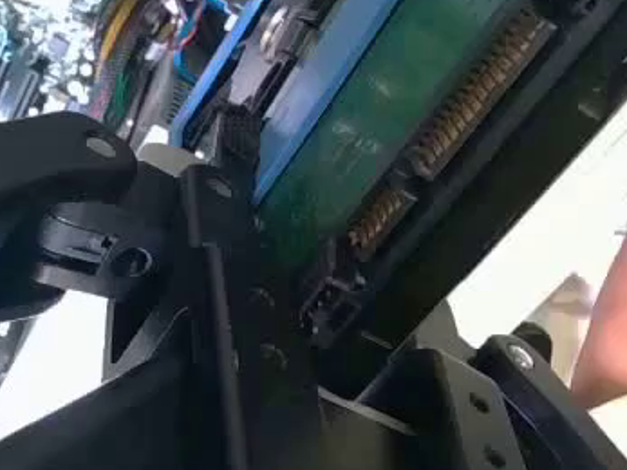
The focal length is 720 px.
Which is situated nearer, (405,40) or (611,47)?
(611,47)

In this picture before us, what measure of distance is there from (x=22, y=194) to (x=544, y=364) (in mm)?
87

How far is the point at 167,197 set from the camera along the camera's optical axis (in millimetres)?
109

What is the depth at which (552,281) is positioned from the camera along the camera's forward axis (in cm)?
58.5

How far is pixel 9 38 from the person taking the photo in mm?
420

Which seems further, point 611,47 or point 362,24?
point 362,24

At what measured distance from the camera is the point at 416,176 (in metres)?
0.102

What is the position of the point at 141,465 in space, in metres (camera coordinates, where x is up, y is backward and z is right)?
(-0.022, -0.069, -0.017)

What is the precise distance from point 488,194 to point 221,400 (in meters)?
0.047

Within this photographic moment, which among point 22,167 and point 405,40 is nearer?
point 22,167

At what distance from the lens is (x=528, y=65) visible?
9.2cm

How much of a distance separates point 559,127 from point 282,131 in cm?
5.5

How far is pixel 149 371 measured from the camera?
8.1cm

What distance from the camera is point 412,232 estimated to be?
0.333 feet

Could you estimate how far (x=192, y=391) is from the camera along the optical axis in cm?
7.9

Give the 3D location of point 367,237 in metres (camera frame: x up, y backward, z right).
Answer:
(0.000, -0.106, 0.008)

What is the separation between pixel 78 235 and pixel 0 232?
12 mm

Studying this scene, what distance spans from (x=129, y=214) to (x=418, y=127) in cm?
4.3

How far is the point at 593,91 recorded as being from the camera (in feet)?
0.297

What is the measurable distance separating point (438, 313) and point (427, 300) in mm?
13

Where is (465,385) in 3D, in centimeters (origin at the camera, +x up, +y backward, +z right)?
(-2.0, -9.9, 2.0)
